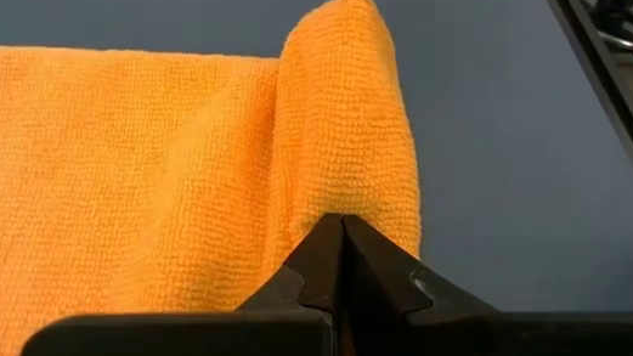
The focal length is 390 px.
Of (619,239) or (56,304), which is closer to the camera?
(56,304)

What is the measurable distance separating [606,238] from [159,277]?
0.155m

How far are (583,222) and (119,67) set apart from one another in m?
0.179

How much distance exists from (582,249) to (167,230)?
143 mm

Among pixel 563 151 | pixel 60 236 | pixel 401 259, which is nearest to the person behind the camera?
pixel 401 259

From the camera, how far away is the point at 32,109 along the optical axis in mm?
125

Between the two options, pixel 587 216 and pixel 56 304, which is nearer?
pixel 56 304

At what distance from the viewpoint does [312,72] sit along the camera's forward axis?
0.116 metres

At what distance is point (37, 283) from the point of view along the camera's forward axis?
0.345 ft

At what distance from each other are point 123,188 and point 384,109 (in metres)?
0.083

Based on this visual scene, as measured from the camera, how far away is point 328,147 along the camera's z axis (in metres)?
0.106

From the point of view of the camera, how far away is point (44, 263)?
108 millimetres

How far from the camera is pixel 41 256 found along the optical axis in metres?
0.108

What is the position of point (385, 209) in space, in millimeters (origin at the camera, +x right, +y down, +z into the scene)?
(18, 8, 105)

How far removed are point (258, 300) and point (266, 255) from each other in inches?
2.02

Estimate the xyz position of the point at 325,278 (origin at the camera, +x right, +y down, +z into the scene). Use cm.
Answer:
(0.1, 1.8, 7.0)

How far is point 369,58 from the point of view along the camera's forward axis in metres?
0.114

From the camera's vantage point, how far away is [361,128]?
0.354ft

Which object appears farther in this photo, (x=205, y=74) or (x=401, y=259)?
(x=205, y=74)

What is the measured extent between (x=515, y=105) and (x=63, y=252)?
177 millimetres

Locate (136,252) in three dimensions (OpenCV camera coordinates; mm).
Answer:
(-52, 21, 112)

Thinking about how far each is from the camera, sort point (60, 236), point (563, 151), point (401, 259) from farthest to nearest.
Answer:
1. point (563, 151)
2. point (60, 236)
3. point (401, 259)

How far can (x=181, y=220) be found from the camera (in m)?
0.112
